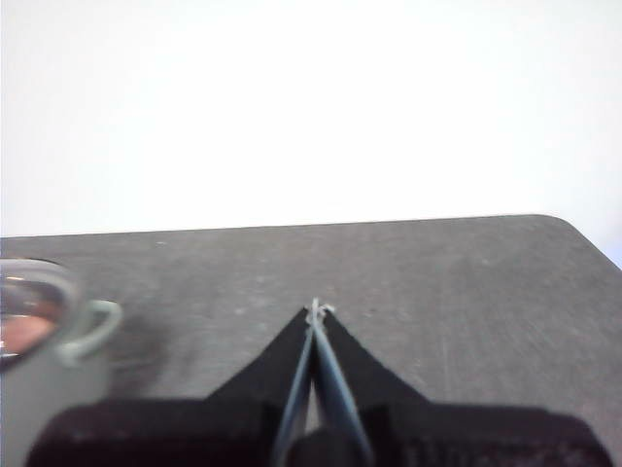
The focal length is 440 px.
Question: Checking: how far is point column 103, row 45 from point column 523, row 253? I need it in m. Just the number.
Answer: 0.738

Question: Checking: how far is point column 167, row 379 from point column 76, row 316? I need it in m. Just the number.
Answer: 0.139

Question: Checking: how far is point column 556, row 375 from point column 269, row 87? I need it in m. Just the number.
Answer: 0.572

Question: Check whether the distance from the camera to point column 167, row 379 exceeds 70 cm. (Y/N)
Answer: N

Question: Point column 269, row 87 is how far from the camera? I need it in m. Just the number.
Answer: 0.721

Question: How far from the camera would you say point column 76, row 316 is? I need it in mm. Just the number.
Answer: 404

